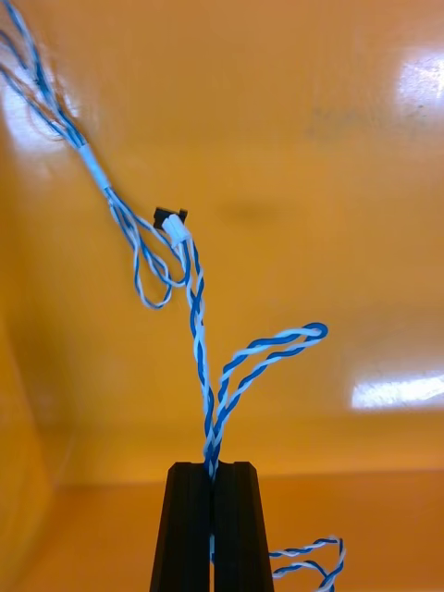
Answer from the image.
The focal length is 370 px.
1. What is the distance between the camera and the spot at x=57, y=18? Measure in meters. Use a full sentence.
Relative to the camera, the spot at x=57, y=18 sits at a depth of 0.132 meters.
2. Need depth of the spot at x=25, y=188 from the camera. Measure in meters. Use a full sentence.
The depth of the spot at x=25, y=188 is 0.156 meters.
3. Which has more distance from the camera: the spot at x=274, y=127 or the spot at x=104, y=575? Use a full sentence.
As for the spot at x=104, y=575 and the spot at x=274, y=127, the farther away is the spot at x=104, y=575.
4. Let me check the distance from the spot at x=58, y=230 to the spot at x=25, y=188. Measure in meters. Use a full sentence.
The spot at x=58, y=230 and the spot at x=25, y=188 sit about 0.022 meters from each other.
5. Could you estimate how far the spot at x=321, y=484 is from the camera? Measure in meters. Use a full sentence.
The distance from the camera to the spot at x=321, y=484 is 0.224 meters.
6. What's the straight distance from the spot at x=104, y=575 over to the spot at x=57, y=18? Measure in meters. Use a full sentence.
Measured in 3D, the distance from the spot at x=104, y=575 to the spot at x=57, y=18 is 0.251 meters.
